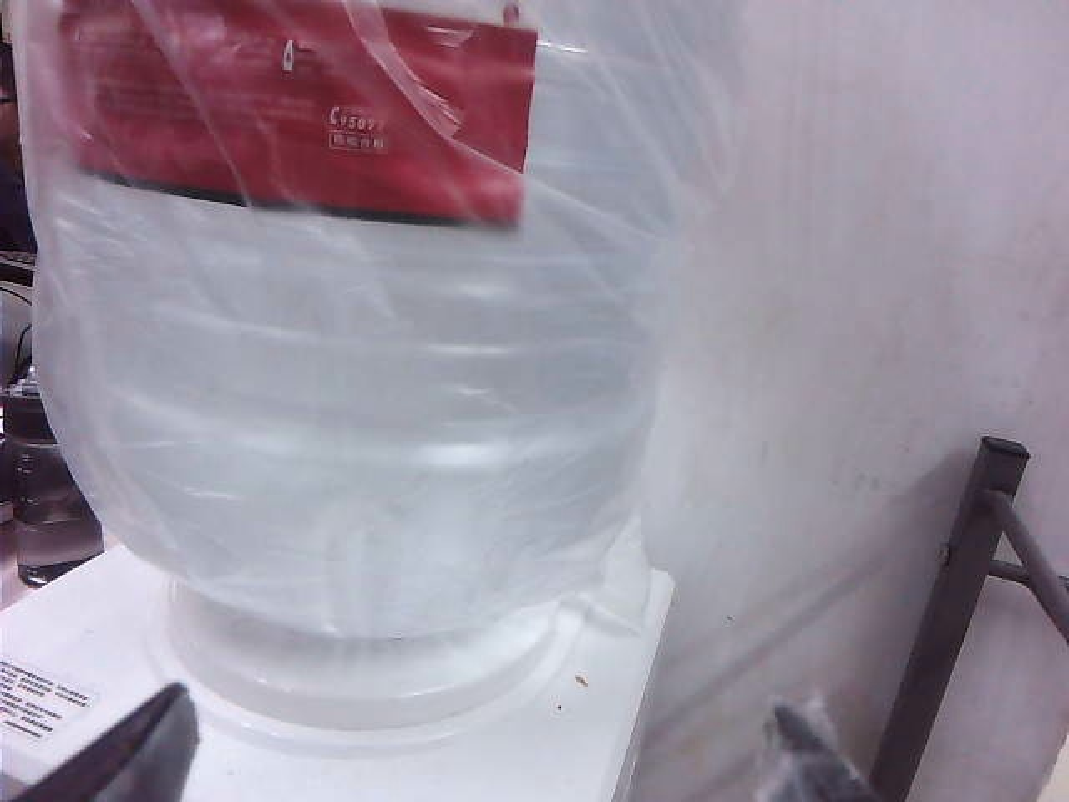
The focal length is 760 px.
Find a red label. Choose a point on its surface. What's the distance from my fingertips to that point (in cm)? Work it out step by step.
Where the fingertips would meet: pixel (473, 694), depth ≈ 9.6 cm
Red label: pixel (351, 107), depth ≈ 20.8 cm
Ahead = object depth − fingertip depth = 20.8 − 9.6 = 11.2 cm
Right of the fingertips ≈ -4.4 cm
Down from the fingertips ≈ -11.6 cm
Total distance = √(ahead² + right² + down²) = √(11.2² + (-4.4)² + (-11.6)²) = 16.7 cm
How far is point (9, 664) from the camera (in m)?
0.322
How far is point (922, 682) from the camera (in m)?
0.434
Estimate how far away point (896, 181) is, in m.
0.388
